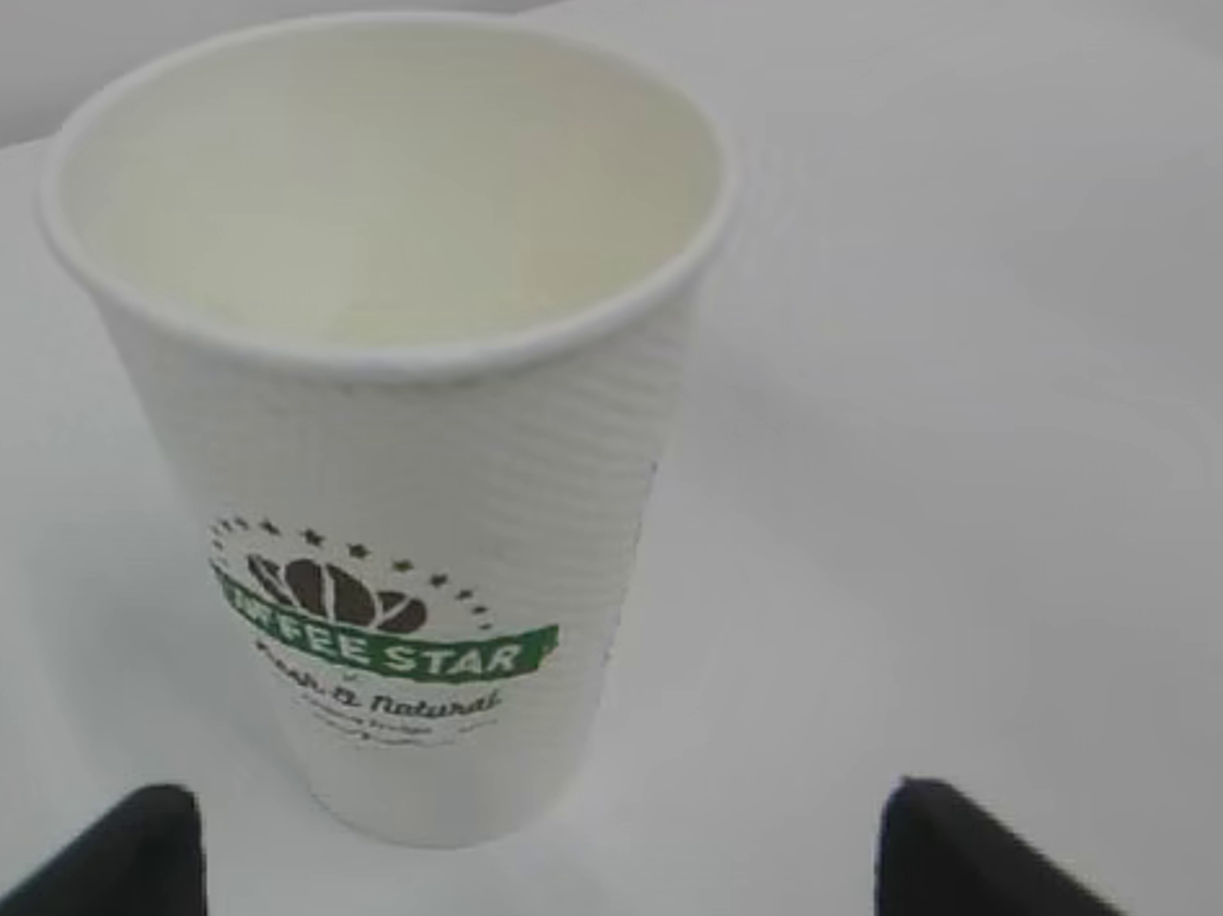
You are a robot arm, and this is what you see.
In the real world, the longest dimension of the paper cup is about 4.1 inches.
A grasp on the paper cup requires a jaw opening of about 2.9 inches.
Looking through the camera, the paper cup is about 8.3 inches away.
